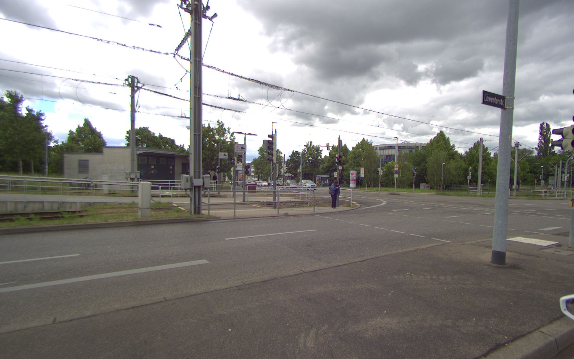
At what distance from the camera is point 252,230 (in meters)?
8.27

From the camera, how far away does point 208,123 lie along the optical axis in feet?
103

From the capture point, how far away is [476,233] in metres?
8.44

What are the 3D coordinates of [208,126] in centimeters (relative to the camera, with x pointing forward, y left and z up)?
(3144, 861, 571)

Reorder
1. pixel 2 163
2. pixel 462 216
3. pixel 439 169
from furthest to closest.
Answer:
1. pixel 439 169
2. pixel 2 163
3. pixel 462 216

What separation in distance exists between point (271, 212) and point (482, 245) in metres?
7.64

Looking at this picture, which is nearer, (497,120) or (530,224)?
(497,120)

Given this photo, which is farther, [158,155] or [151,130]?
[151,130]

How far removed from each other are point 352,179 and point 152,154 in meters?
45.9

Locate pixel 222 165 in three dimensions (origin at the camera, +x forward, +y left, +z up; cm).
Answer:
(3256, 735, 169)

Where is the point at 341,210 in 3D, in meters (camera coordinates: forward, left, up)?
(13.83, -2.47, -1.29)

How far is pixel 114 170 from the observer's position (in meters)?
27.2

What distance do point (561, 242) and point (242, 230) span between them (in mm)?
8166

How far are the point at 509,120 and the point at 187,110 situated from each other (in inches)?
383

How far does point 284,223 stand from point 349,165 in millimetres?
66565

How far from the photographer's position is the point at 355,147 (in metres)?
76.7

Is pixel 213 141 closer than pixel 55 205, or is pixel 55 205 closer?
pixel 55 205

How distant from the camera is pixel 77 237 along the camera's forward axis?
22.8 feet

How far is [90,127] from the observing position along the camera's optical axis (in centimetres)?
4196

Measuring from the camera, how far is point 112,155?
27.2m

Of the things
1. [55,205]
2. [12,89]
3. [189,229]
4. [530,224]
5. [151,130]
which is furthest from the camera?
[151,130]

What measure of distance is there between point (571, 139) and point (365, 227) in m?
5.32

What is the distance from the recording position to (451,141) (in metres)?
65.6
